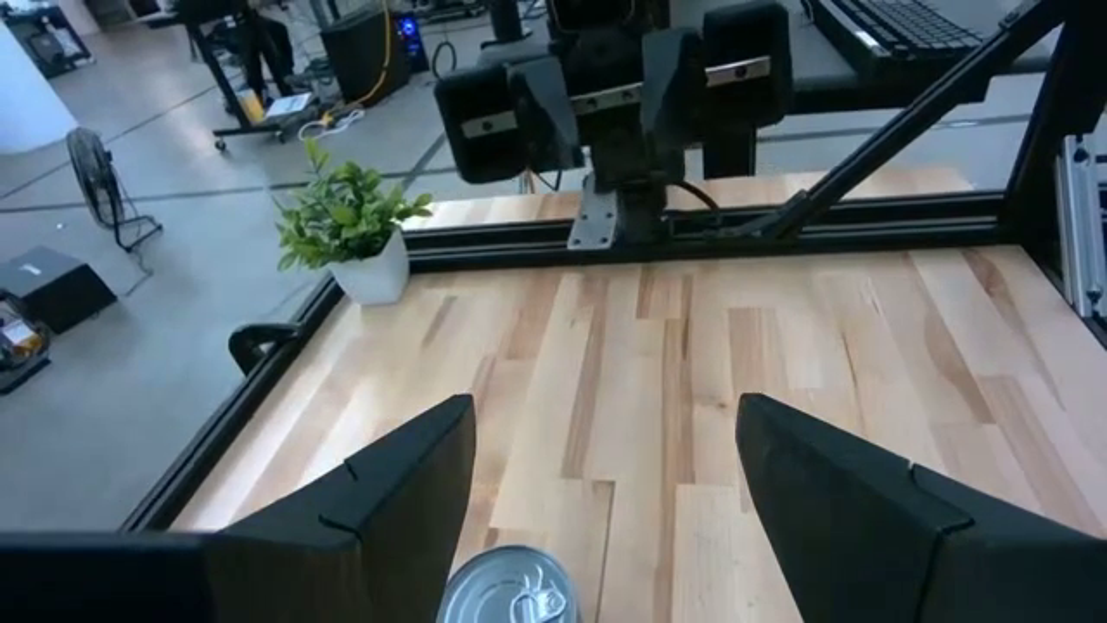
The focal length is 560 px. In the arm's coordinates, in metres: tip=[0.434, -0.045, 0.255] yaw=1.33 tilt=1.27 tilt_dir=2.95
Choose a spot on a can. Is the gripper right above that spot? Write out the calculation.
Can: pixel (509, 587)
Where the gripper would land: below the image
Offset right in the image ≈ -0.083 m
Offset up in the image ≈ 0.092 m
Image right, in the arm's axes = (cos(yaw), sin(yaw)) = (cos(1.33), sin(1.33)) = (0.238, 0.971)
Image up, in the arm's axes = (-sin(yaw), cos(yaw)) = (-0.971, 0.238)
Move = offset right × image right + offset up × image up = -0.083 × (0.238, 0.971) + 0.092 × (-0.971, 0.238) = (-0.109, -0.059) m
New position = tip + move = (0.434, -0.045) + (-0.109, -0.059) = (0.325, -0.104) m
Length of the move = √((-0.109)² + (-0.059)²) = 0.124 m
Lined up (within 0.02 m)? 0.124 ≥ 0.02, so no
